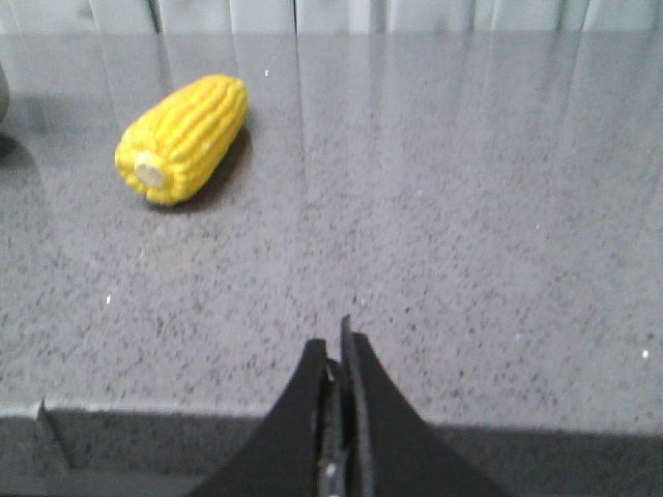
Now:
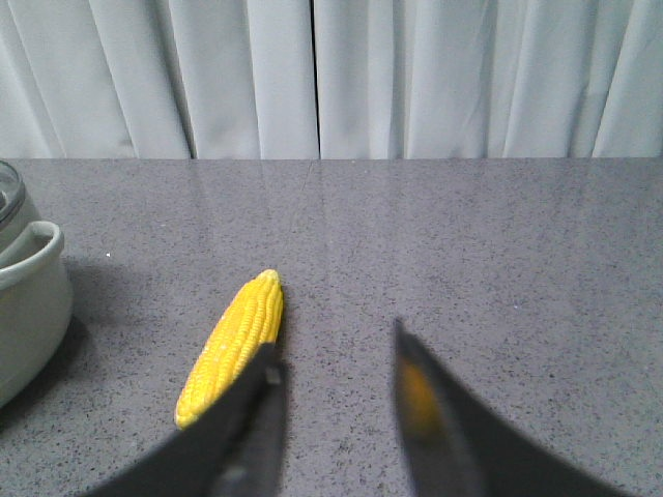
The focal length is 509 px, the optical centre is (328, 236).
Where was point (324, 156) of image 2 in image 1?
[301, 28]
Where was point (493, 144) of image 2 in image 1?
[480, 17]
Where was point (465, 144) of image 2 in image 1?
[451, 17]
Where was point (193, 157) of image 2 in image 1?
[158, 31]
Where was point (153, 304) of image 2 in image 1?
[103, 119]
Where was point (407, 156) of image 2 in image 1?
[389, 28]
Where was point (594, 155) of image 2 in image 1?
[584, 29]
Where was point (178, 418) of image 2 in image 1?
[118, 158]
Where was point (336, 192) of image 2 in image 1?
[312, 52]
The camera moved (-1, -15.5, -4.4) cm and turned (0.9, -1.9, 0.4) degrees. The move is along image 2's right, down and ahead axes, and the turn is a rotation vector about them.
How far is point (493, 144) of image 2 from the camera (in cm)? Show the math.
Same point in image 1: (480, 17)
Lens distortion: small
Corrected for the turn = (480, 17) rotated by (-0.9, 1.9, -0.4) degrees = (496, 23)
Shift in y = 23 − 144 = -121 px
Pixels from centre = 23 − 236 = -213 px
Depth = (focal length × move down − pixels from centre × move ahead) ÷ shift = (509 × (-15.5) − (-213) × (-4.4)) ÷ (-121) = (-7889.5 − 937.2) ÷ (-121) = -8826.7 ÷ (-121) = 72.9 cm
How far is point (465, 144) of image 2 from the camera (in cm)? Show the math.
Same point in image 1: (451, 17)
Lens distortion: small
Corrected for the turn = (451, 17) rotated by (-0.9, 1.9, -0.4) degrees = (467, 24)
Shift in y = 24 − 144 = -120 px
Pixels from centre = 24 − 236 = -212 px
Depth = (focal length × move down − pixels from centre × move ahead) ÷ shift = (509 × (-15.5) − (-212) × (-4.4)) ÷ (-120) = (-7889.5 − 932.8) ÷ (-120) = -8822.3 ÷ (-120) = 73.5 cm
